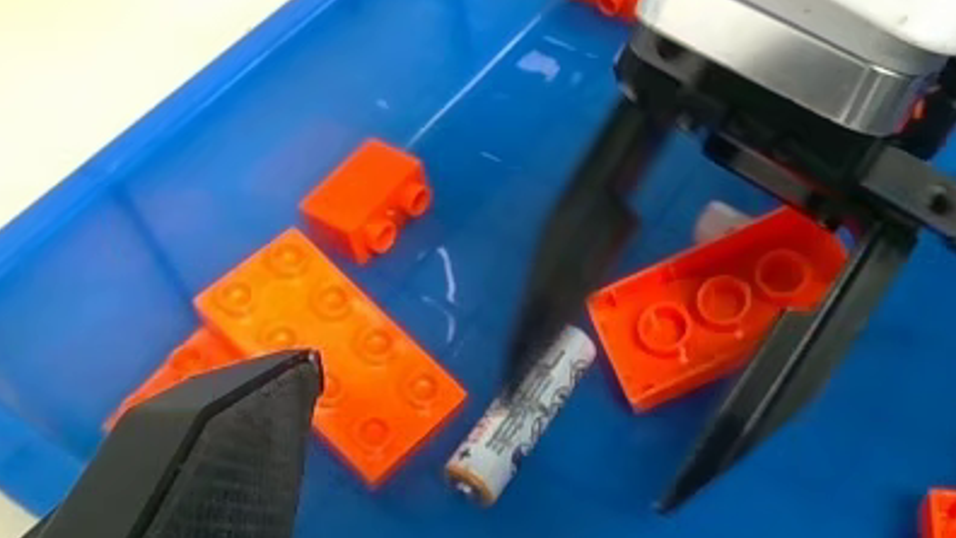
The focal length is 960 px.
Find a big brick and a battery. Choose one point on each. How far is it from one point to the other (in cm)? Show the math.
Big brick: at (720, 295), depth ~ 23.0 cm
Battery: at (520, 413), depth ~ 21.2 cm
Offset in the image plane ~ 5.4 cm
Depth offset = 23.0 - 21.2 = 1.8 cm
Distance = sqrt(offset in the image plane**2 + depth offset**2) = sqrt(5.4**2 + 1.8**2) = 5.7 cm
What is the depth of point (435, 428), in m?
0.22
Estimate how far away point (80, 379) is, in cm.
20.4
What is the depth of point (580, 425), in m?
0.22
